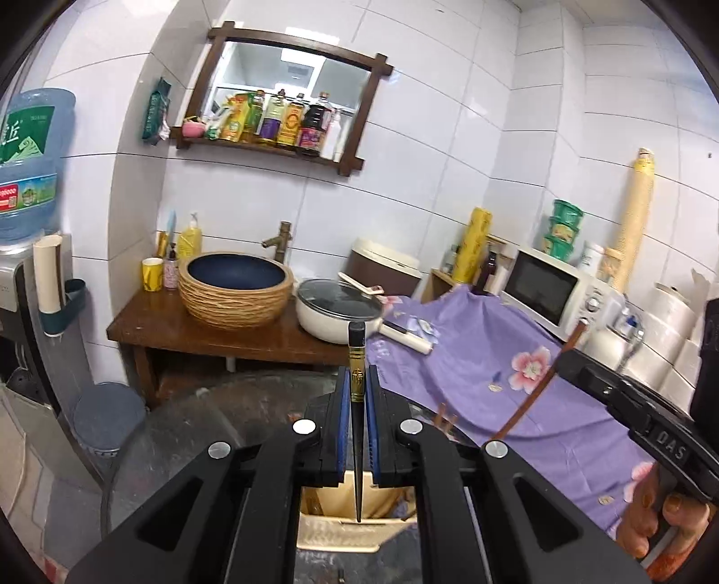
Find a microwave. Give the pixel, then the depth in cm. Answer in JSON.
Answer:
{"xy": [548, 292], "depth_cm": 83.4}

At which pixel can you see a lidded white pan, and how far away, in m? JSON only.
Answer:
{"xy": [337, 315], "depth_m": 0.789}

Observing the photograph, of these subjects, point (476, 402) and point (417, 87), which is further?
point (417, 87)

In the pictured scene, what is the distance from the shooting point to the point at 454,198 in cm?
124.1

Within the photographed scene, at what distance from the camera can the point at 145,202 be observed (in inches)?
27.75

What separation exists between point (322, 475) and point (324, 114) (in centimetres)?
105.5

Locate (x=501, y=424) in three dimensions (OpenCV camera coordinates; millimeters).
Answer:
(422, 361, 683)

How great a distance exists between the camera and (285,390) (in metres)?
0.619

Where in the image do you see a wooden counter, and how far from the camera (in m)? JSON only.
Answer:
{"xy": [180, 333], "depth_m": 0.673}

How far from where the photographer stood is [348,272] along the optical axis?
3.530ft

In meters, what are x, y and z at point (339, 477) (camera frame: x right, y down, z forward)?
(-0.006, 0.050, 0.067)

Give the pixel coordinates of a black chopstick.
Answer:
(357,360)

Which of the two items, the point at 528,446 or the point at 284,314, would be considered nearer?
the point at 528,446

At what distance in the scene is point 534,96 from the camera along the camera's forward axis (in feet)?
2.924

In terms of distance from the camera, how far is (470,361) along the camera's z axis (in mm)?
899

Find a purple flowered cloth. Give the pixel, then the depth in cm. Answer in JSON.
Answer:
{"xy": [494, 360], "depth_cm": 88.2}

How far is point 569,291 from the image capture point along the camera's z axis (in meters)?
0.748

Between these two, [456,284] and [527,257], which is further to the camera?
[456,284]

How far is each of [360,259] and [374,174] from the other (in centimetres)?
39.4

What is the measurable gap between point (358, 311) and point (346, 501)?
0.592 metres

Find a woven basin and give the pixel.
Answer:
(236, 288)

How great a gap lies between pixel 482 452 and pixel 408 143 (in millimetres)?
1255

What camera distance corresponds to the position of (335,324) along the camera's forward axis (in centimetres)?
79.4
